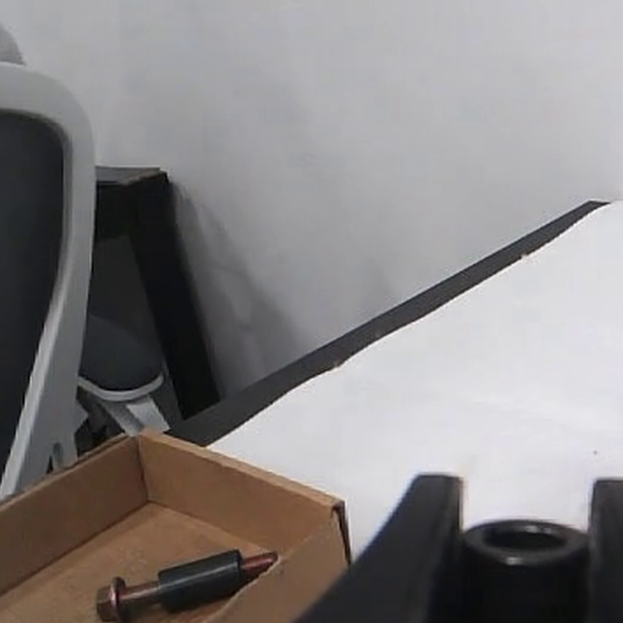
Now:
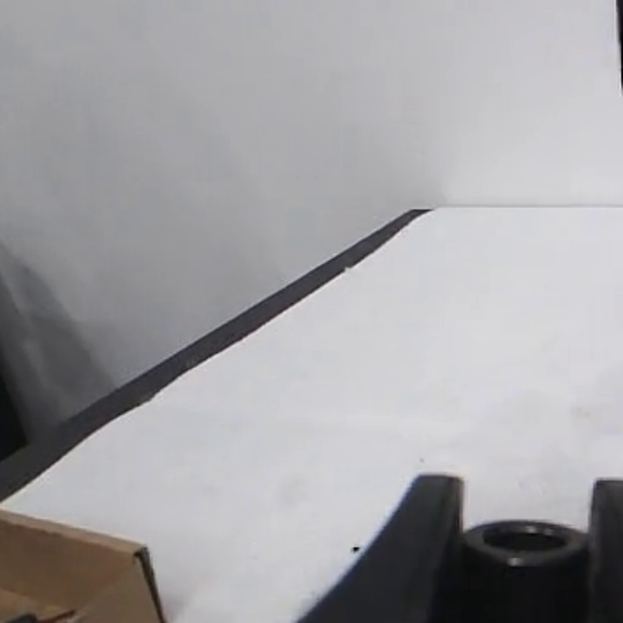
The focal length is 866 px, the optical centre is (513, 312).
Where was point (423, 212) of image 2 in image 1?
[600, 204]
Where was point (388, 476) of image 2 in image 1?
[556, 462]
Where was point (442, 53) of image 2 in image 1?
out of view
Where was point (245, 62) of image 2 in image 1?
[441, 51]
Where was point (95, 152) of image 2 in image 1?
[298, 130]
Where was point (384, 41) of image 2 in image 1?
[577, 34]
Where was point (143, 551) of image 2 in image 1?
[340, 506]
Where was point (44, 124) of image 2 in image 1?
[256, 102]
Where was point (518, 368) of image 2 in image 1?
out of view
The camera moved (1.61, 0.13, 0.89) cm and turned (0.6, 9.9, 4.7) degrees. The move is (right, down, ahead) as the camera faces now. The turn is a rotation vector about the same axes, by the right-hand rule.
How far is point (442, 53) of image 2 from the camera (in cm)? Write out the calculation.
Match in image 1: out of view, so can't triangulate
Depth ≈ 78.0 cm
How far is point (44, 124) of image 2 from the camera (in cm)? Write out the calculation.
Match in image 1: (256, 102)
Lens distortion: too large to triangulate
Depth ≈ 103.5 cm
